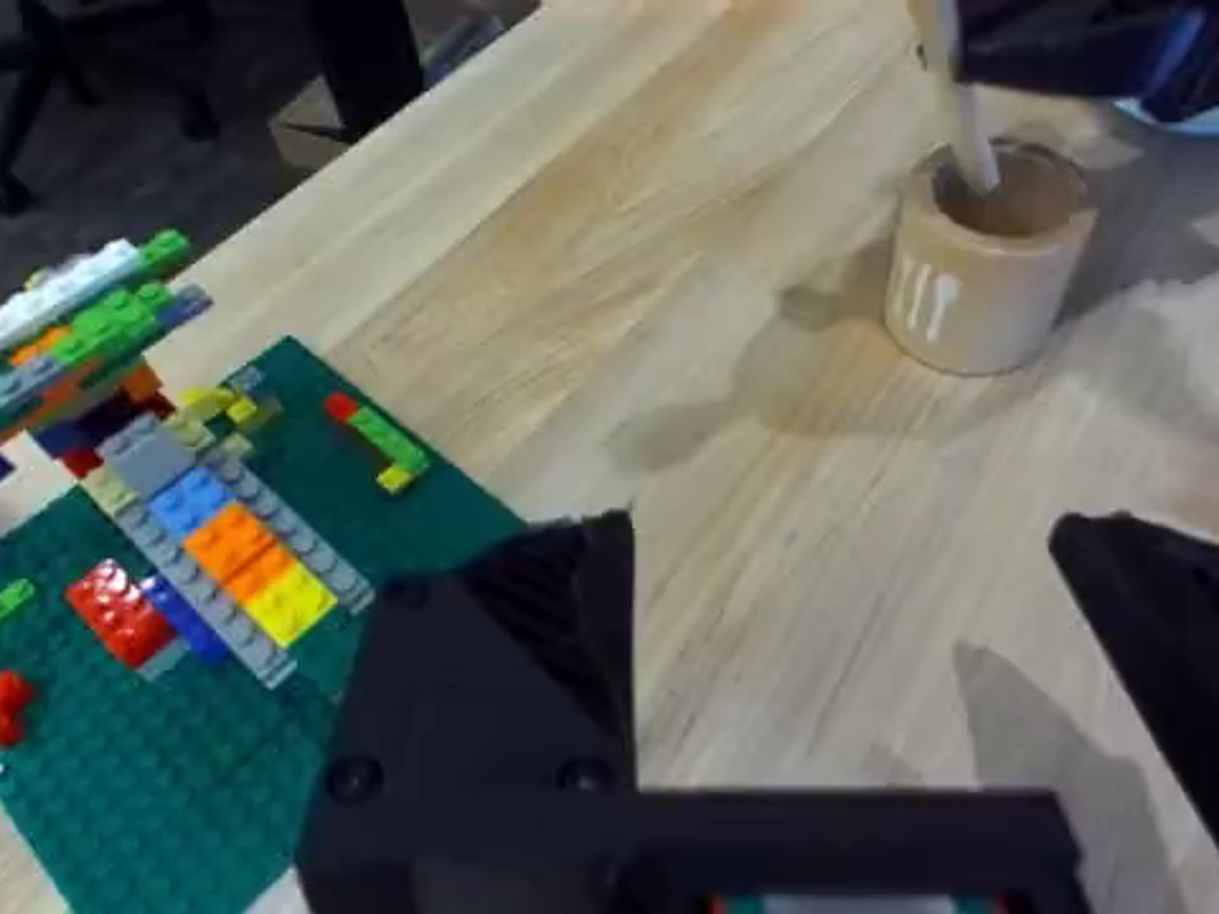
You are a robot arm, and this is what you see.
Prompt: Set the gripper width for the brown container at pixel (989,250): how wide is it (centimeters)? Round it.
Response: 5 cm

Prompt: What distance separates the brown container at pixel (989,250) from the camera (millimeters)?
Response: 283 mm

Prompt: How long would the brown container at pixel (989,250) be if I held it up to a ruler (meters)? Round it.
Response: 0.08 m

